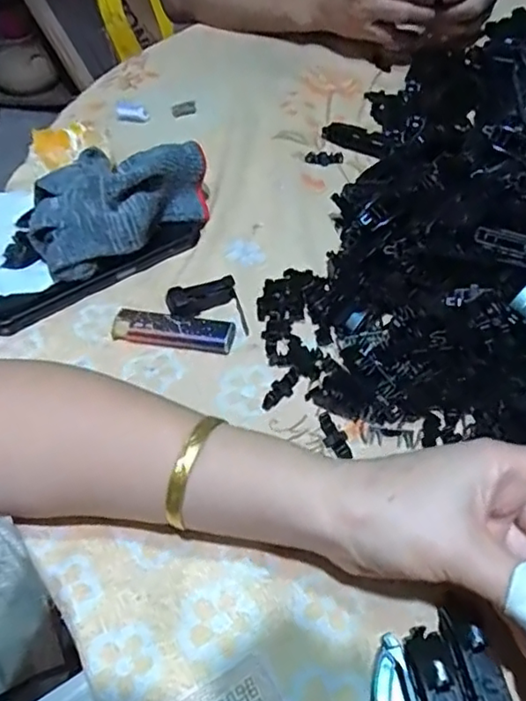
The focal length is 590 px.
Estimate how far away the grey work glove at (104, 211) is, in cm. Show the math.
Opposite edges: (3, 255), (205, 160)
Physical span ≈ 16.9 cm
Span in pixels = √((205 − 3)² + (255 − 160)²) = 223 px
Depth = focal length × physical span / span in pixels = 590 × 16.9 / 223 = 44.7 cm
